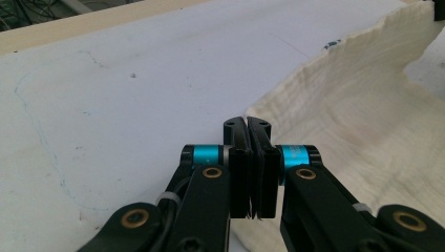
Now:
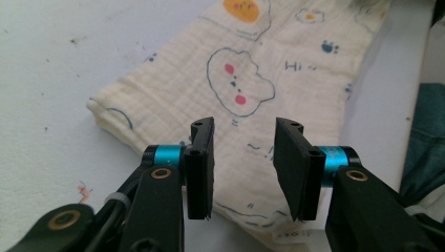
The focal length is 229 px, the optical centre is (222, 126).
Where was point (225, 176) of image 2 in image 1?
out of view
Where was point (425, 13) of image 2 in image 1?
out of view
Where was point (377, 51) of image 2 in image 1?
out of view
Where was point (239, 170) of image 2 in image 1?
out of view
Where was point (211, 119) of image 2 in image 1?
on the gripper
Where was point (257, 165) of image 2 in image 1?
out of view
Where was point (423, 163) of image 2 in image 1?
out of view
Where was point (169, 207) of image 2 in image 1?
on the gripper
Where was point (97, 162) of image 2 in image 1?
out of view
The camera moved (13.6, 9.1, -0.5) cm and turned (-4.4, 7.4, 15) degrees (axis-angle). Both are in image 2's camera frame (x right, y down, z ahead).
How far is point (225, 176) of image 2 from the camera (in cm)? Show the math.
Match in image 1: out of view, so can't triangulate
Depth by eye ≈ 13.5 cm
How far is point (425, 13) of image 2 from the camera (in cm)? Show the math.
Match in image 1: out of view, so can't triangulate
Depth by eye ≈ 26.6 cm
